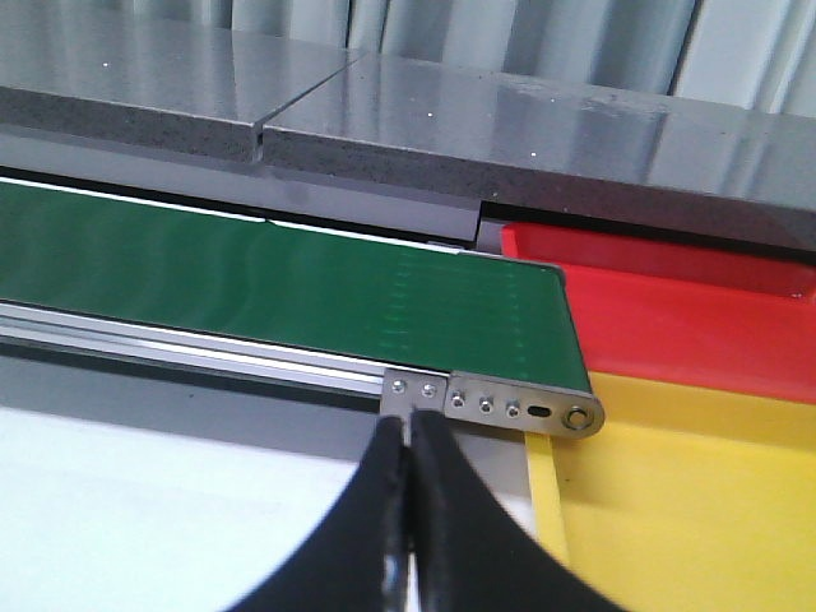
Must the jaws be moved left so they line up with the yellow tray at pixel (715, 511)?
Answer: Nope.
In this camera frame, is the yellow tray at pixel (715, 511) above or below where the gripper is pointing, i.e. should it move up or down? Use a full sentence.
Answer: Going by the hand-eye camera, the hand must shift toward the yellow tray at pixel (715, 511) down.
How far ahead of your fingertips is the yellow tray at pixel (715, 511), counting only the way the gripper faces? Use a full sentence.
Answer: Moving straight along its axis, the tool tip reaches the level of the yellow tray at pixel (715, 511) after 0.189 m.
